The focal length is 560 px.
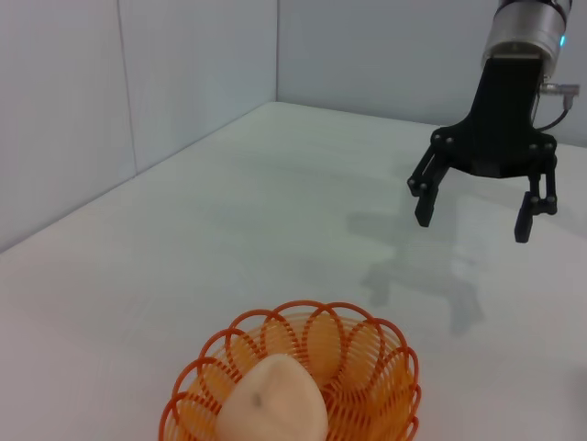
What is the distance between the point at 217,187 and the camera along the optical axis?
65.5cm

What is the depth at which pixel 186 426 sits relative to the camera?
1.016 feet

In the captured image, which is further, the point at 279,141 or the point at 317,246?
the point at 279,141

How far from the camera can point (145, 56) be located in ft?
2.06

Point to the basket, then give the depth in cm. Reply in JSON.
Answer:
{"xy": [366, 368], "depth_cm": 36.7}

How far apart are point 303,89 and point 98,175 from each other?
444 millimetres

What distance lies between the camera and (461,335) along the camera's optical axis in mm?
441

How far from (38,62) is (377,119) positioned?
0.55 m

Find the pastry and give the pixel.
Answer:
[271, 404]

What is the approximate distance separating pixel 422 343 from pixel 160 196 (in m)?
0.34

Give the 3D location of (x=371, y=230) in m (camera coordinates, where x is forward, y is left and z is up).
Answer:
(0.583, -0.087, -0.007)

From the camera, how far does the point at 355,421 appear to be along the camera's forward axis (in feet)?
1.14

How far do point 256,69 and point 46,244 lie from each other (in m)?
0.47

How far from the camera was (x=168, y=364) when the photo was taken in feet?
1.30

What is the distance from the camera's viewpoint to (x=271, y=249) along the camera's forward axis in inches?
21.23

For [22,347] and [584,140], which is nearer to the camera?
[22,347]

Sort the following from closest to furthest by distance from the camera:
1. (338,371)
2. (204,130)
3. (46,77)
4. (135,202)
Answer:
(338,371) < (46,77) < (135,202) < (204,130)

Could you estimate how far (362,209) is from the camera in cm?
62.5

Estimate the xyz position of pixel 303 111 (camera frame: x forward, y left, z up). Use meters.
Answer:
(0.924, -0.026, 0.184)
